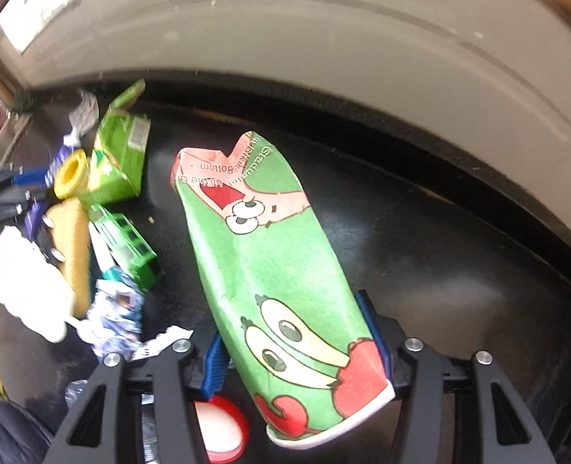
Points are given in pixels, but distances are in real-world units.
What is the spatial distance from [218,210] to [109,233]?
0.371 ft

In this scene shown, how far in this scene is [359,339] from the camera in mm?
76

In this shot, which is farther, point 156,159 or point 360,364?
point 156,159

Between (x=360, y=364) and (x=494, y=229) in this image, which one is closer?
(x=360, y=364)

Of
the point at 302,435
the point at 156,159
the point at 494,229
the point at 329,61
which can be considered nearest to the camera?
the point at 302,435

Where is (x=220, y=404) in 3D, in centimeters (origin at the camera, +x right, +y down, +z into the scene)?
(-4.2, 10.7, 12.4)

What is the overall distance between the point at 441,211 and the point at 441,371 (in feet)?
0.455

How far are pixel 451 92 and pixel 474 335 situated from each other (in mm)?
164

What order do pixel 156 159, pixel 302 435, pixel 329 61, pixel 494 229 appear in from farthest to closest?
pixel 156 159, pixel 494 229, pixel 329 61, pixel 302 435

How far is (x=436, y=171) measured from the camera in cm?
14.5

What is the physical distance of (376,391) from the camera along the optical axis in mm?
64

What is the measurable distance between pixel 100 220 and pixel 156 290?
0.228ft

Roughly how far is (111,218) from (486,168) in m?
0.271

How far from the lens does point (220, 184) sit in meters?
0.107

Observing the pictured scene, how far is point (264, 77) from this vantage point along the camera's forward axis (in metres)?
0.160

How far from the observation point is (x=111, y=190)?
0.502ft

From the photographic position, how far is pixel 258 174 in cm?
11.1

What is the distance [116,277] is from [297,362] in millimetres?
126

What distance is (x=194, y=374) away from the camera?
6.9cm

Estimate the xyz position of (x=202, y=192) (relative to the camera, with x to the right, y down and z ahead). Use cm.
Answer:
(-3.6, -1.7, 10.2)

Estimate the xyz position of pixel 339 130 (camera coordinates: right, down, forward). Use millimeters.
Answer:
(37, -71, 159)

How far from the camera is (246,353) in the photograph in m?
0.073

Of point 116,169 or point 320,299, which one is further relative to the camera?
point 116,169
